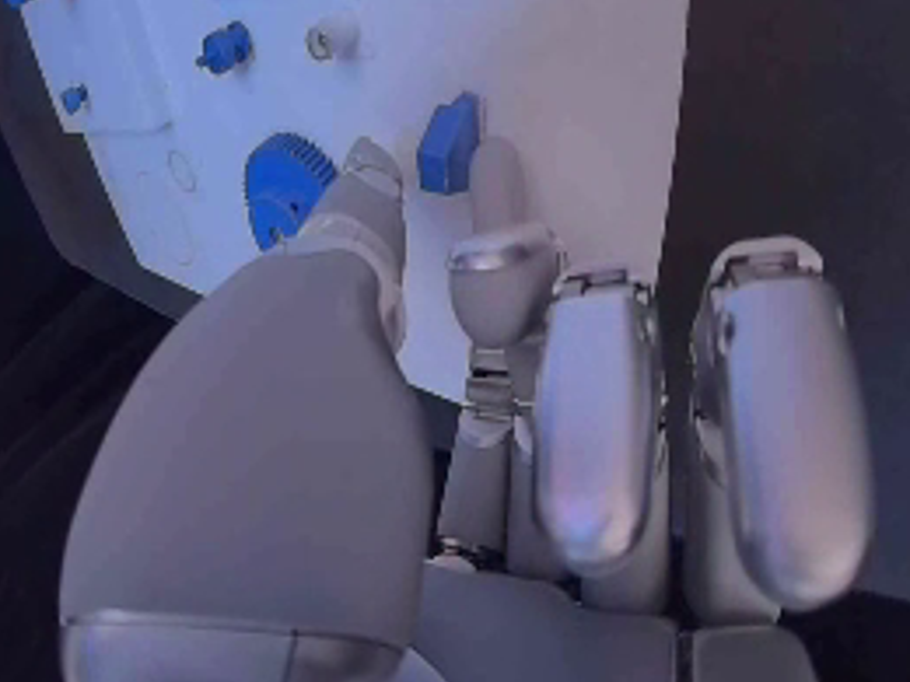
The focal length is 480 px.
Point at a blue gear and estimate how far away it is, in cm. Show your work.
Position in the image: (292, 183)
Edge pixels: (251, 228), (309, 141)
Apparent span = √((309 - 251)² + (228 - 141)²) = 105 px
Actual span ≈ 4.4 cm
Distance from the camera = focal length × actual span / apparent span = 480 × 4.4 / 105 = 20.1 cm
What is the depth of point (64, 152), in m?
0.35
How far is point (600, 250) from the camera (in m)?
0.15
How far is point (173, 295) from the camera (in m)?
0.36
